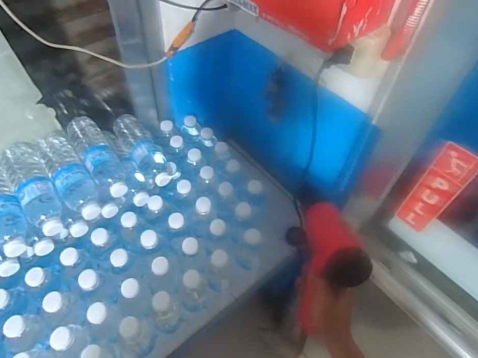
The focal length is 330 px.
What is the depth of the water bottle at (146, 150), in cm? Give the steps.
Endpoints: (119, 116), (166, 184)
Actual size ≈ 18.9 cm
Size in pixels = √((166 − 119)² + (184 − 116)²) = 83 px
Depth = focal length × actual size ÷ size in pixels = 330 × 18.9 ÷ 83 = 75.1 cm
